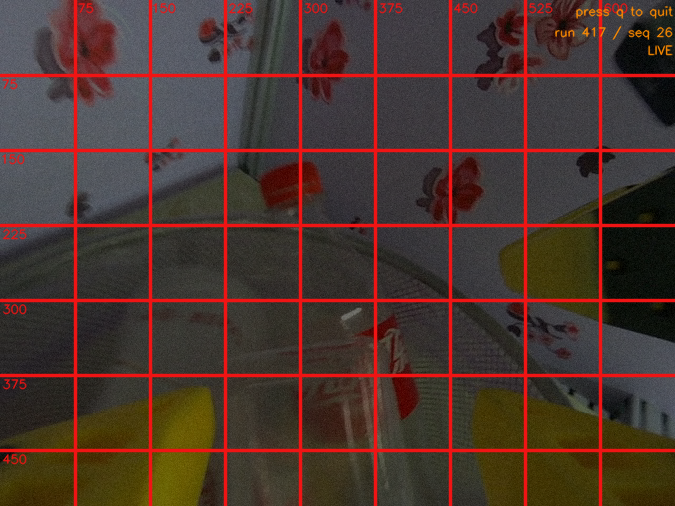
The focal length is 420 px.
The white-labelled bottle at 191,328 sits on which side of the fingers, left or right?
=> Easy: left.
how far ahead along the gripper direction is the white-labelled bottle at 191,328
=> 64 millimetres ahead.
